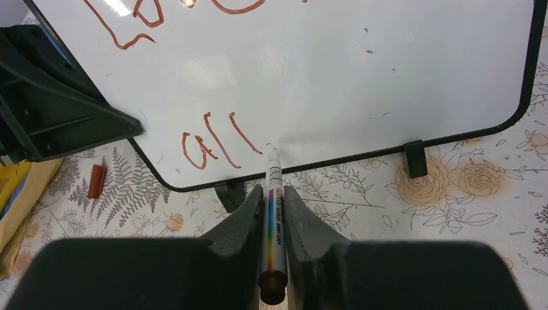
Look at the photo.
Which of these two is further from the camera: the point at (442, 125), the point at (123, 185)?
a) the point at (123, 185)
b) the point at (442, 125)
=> a) the point at (123, 185)
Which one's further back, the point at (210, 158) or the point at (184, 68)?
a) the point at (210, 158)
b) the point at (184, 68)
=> a) the point at (210, 158)
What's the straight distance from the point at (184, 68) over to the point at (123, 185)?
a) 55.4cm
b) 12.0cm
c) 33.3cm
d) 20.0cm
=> d) 20.0cm
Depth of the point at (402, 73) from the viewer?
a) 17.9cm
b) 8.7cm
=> a) 17.9cm
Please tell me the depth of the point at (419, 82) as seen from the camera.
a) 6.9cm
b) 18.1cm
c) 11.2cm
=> b) 18.1cm
